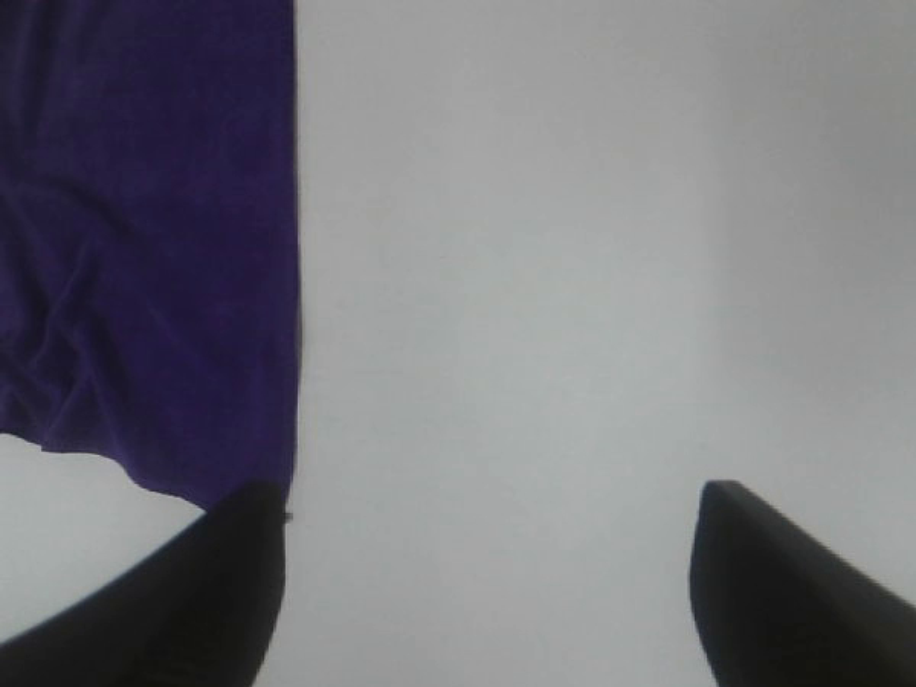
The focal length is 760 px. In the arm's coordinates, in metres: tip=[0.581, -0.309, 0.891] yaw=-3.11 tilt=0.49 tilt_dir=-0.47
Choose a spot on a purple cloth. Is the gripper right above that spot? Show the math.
Purple cloth: pixel (150, 243)
Going straight down, the gripper lands at: (660, 386)
Gap right in the picture ~ -0.212 m
Gap up in the picture ~ 0.043 m
Picture right, in the arm's axes = (cos(yaw), sin(yaw)) = (cos(-3.11), sin(-3.11)) = (-1.000, -0.032)
Picture up, in the arm's axes = (-sin(yaw), cos(yaw)) = (0.032, -1.000)
Move = gap right * picture right + gap up * picture up = -0.212 * (-1.000, -0.032) + 0.043 * (0.032, -1.000) = (0.213, -0.036) m
Target = tip + move = (0.581, -0.309) + (0.213, -0.036) = (0.794, -0.345) m
Distance to move = sqrt(0.213**2 + (-0.036)**2) = 0.216 m
Lined up (within 0.02 m)? 0.216 >= 0.02, so no
